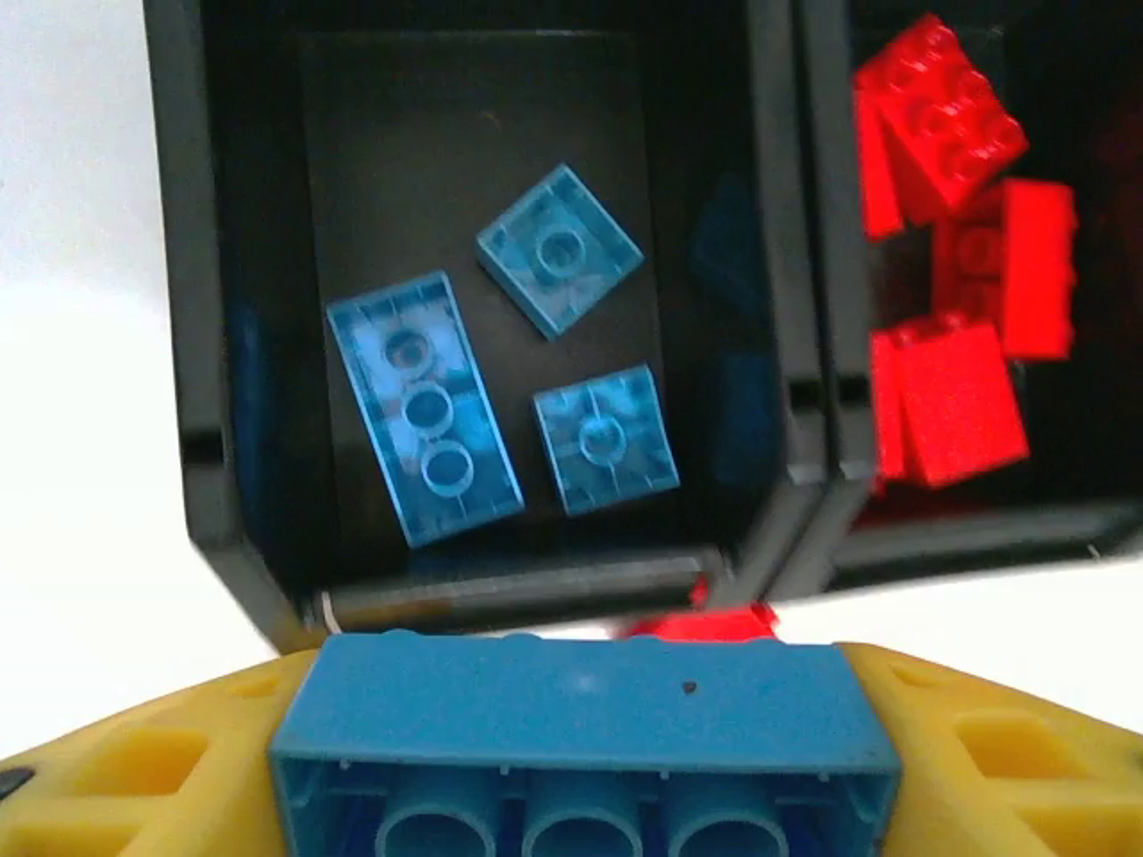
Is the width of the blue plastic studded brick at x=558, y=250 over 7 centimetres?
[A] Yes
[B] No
[B]

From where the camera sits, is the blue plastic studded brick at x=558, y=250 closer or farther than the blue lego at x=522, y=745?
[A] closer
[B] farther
[B]

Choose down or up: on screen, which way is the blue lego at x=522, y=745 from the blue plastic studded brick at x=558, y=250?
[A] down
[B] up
[A]

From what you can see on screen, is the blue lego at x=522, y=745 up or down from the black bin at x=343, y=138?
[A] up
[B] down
[B]

